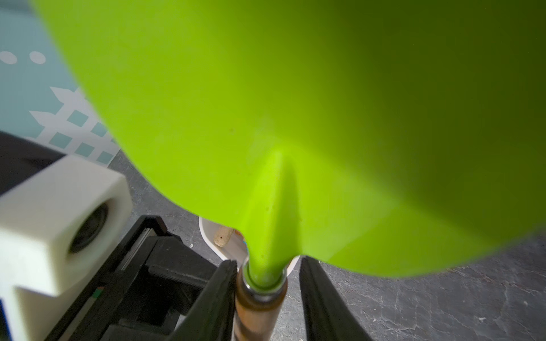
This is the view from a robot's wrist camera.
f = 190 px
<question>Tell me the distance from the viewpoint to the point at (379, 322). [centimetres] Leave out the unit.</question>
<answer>24.4</answer>
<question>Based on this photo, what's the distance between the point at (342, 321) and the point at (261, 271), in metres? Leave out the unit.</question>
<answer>0.030</answer>
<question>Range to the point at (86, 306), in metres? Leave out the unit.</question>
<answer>0.098</answer>
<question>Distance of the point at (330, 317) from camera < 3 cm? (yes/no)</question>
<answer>No</answer>
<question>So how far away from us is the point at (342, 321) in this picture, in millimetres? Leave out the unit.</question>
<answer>62</answer>
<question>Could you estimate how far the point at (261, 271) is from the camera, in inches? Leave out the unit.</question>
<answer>2.7</answer>
